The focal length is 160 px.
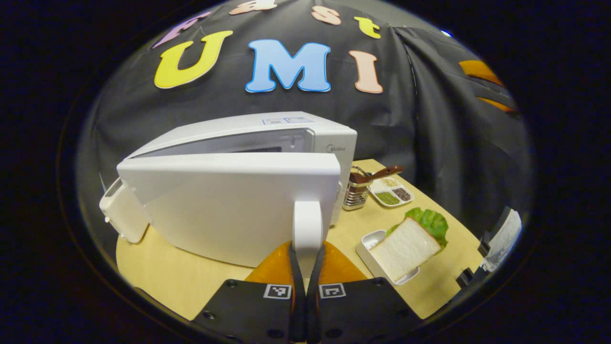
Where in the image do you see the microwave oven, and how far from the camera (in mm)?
[248,138], 200 mm

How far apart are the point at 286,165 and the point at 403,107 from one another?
0.931 m

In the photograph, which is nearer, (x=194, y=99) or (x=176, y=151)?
(x=176, y=151)

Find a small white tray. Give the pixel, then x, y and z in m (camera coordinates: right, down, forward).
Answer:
(370, 241), at (0.152, 0.179, 0.308)

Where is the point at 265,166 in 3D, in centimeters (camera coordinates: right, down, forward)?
(-3.3, -0.7, 11.9)

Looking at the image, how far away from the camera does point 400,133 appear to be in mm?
740

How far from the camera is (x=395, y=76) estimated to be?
23.25 inches

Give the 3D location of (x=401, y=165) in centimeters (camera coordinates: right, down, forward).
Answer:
(60.6, -6.8, 83.3)

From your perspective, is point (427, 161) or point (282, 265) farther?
point (427, 161)

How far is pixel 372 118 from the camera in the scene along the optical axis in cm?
68.3

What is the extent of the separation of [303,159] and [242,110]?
527 mm

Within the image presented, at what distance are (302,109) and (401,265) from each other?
0.665 meters

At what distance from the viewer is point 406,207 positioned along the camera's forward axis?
0.441 metres

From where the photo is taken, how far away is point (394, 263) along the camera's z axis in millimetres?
205

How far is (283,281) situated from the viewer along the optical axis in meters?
0.071

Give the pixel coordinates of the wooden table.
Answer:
(181, 277)

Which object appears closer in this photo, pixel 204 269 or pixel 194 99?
pixel 204 269

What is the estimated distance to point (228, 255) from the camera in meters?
0.200

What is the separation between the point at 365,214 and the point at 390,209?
9.8 centimetres

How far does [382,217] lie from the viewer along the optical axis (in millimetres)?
404
